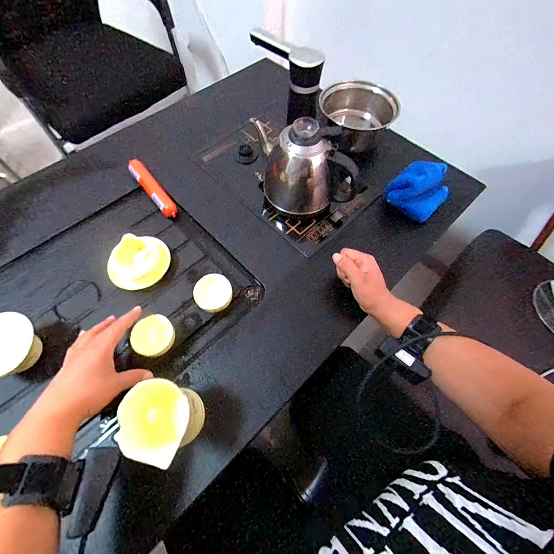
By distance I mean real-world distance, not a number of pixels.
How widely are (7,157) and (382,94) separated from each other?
181.7 centimetres

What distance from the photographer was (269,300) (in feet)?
1.652

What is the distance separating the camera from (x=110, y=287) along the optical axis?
19.27 inches

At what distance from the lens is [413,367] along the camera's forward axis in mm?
383

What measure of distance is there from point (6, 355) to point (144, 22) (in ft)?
3.402

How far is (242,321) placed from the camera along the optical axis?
48.3cm

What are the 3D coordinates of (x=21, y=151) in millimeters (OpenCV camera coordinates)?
(-1336, -654, 1480)

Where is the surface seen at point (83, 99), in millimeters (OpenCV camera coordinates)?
(-602, -553, 881)

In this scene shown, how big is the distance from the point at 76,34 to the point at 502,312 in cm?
136.2

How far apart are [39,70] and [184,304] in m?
0.860

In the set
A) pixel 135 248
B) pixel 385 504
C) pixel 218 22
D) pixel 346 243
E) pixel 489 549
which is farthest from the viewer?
pixel 218 22

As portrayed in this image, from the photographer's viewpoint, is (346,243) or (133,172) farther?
(346,243)

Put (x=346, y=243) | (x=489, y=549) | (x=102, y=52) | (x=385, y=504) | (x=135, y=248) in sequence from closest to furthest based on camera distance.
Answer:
(x=489, y=549), (x=385, y=504), (x=135, y=248), (x=346, y=243), (x=102, y=52)

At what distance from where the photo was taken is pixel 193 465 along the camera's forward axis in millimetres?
387

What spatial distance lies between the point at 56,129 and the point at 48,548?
3.360ft

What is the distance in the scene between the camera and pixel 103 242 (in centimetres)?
52.3

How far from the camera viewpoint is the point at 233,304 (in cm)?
49.2

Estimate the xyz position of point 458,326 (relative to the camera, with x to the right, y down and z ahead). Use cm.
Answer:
(49.7, 13.6, 77.3)

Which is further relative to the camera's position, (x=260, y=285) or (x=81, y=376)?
(x=260, y=285)

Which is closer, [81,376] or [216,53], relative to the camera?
[81,376]

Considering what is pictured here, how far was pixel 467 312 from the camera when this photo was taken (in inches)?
28.72

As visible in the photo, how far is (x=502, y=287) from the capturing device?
0.640 metres

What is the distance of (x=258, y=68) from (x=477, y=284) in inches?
29.74
